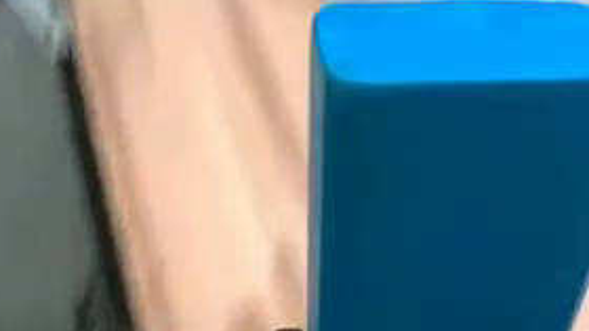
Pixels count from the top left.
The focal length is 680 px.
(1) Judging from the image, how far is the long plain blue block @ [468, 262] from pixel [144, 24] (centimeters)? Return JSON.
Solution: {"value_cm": 54.2}
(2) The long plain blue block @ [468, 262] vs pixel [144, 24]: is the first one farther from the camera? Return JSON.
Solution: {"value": false}
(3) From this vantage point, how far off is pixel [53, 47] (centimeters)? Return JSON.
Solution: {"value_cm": 59.4}
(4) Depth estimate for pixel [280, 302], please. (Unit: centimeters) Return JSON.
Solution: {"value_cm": 40.3}
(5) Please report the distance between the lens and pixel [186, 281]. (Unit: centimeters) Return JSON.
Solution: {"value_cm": 44.0}
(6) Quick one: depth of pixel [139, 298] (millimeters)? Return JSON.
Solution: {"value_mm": 450}
